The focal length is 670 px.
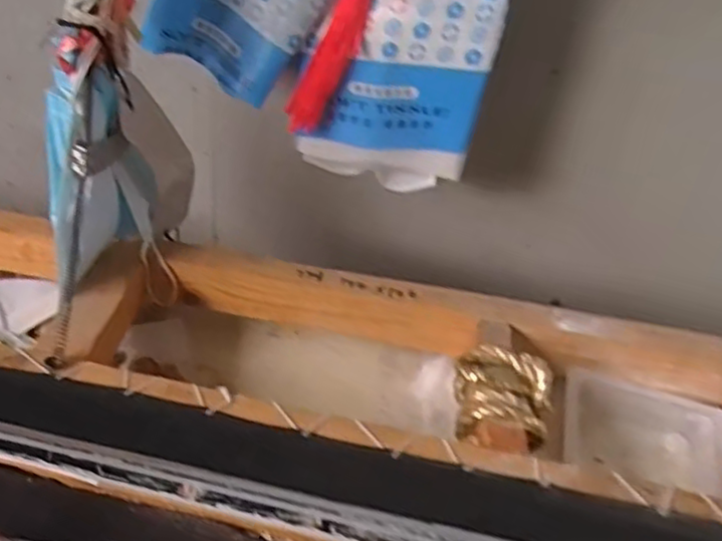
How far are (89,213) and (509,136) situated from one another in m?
0.369

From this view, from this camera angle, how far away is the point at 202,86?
0.567 m

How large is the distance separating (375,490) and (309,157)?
0.242 meters

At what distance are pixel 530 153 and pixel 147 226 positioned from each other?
0.339 metres

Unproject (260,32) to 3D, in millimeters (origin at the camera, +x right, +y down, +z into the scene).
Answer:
(-69, -161, 450)

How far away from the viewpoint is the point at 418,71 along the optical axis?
18.17 inches

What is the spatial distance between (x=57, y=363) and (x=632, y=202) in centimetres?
51.3

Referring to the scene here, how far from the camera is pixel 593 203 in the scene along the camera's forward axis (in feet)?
2.187

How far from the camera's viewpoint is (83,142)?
0.380m

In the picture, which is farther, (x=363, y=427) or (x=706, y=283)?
(x=706, y=283)

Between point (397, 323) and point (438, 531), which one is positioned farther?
point (397, 323)

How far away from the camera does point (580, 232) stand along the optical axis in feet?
2.210

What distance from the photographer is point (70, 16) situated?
1.160ft

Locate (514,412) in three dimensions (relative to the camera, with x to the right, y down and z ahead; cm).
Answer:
(8.6, 8.4, 42.9)

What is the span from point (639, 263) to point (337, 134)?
33.2 cm

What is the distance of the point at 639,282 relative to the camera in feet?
2.244

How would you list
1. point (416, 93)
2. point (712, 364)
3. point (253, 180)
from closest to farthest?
1. point (416, 93)
2. point (712, 364)
3. point (253, 180)

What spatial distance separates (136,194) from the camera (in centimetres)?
46.3

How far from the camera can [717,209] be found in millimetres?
655

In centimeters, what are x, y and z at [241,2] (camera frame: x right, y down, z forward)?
(-8.1, -18.0, 44.4)

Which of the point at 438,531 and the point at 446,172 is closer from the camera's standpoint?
the point at 438,531

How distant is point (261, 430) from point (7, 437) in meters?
0.184

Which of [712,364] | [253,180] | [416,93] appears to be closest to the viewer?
[416,93]
